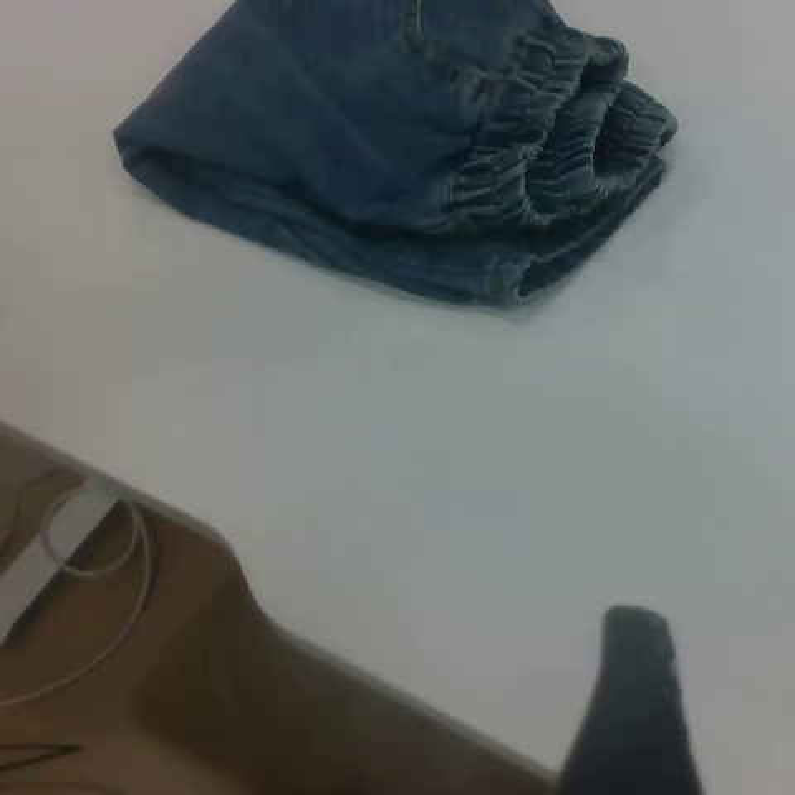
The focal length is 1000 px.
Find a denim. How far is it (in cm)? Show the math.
Pixel: (448, 149)
Endpoints: (120, 153), (656, 153)
Span in pixels = 656 − 120 = 536 px
Actual span ≈ 28.4 cm
Depth = focal length × actual span / span in pixels = 1000 × 28.4 / 536 = 53.0 cm
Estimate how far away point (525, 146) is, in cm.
47.7
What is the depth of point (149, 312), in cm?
51.1
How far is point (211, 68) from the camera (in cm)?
53.7
